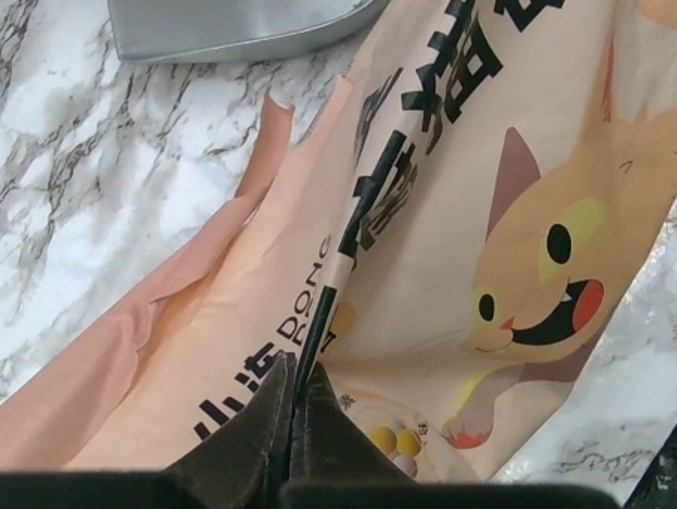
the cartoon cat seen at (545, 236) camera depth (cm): 14.9
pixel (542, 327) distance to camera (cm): 16.4
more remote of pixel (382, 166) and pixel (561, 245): pixel (561, 245)
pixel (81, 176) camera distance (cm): 29.6
